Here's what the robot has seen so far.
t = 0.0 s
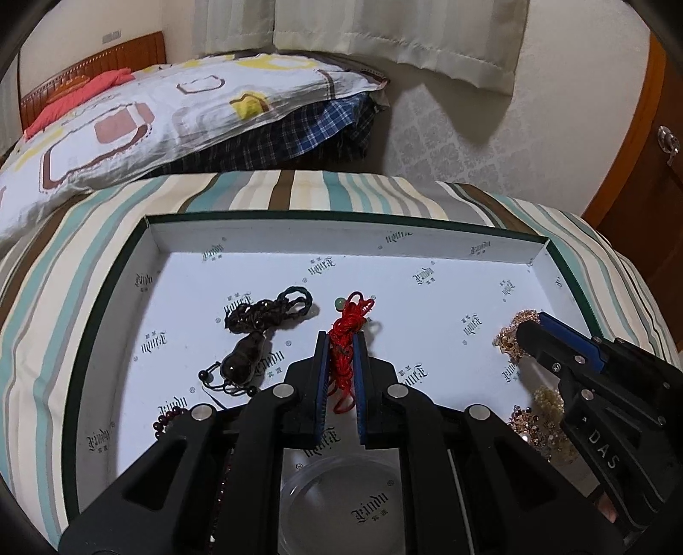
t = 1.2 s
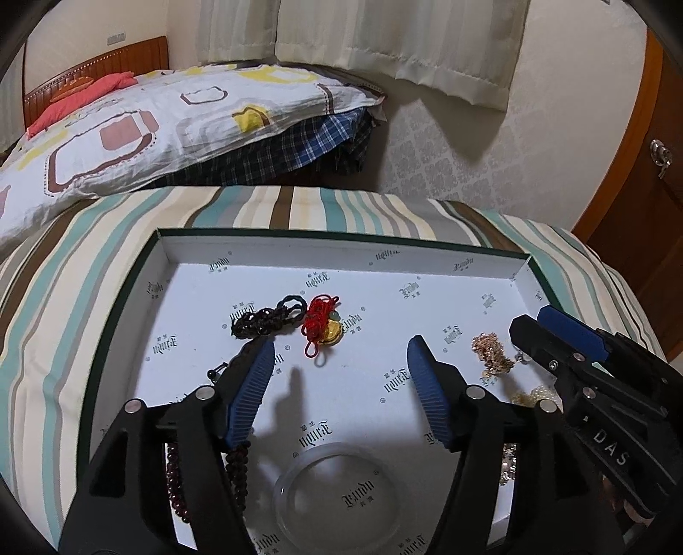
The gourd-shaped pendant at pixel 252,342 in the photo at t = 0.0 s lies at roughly 12.4 cm from the camera.
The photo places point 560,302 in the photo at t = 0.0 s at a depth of 16.6 cm.
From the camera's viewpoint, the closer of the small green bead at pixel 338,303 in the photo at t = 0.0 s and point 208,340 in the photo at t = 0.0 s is point 208,340 in the photo at t = 0.0 s.
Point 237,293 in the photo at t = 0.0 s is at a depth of 15.2 cm.
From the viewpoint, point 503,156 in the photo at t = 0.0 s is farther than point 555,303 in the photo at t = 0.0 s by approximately 41.4 cm.
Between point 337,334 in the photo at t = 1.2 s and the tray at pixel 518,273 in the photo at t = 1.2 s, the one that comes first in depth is point 337,334 in the photo at t = 1.2 s.
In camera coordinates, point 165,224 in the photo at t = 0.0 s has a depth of 14.7 cm.
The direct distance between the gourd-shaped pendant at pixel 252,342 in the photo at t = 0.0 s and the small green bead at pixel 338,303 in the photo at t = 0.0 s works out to 5.5 cm.
